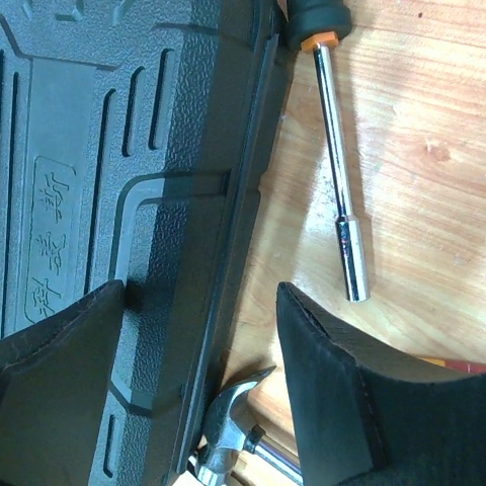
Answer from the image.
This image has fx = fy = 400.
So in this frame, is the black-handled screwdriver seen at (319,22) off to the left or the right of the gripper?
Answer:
right
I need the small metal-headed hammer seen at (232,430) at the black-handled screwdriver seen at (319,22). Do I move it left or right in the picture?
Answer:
right
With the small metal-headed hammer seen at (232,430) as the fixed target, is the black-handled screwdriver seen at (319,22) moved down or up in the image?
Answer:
down
